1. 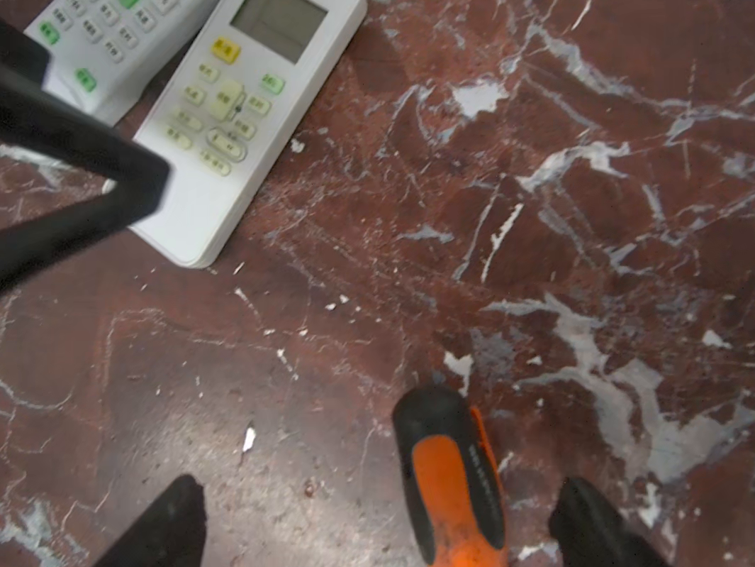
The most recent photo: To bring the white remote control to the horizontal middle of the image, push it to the right.
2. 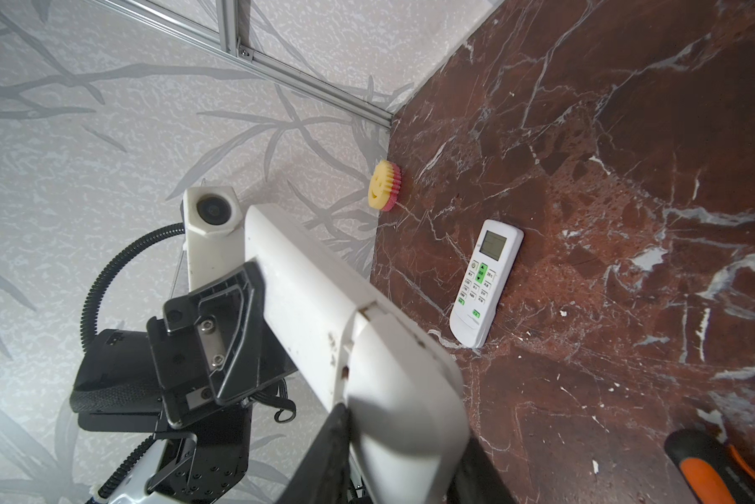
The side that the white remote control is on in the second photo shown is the right.
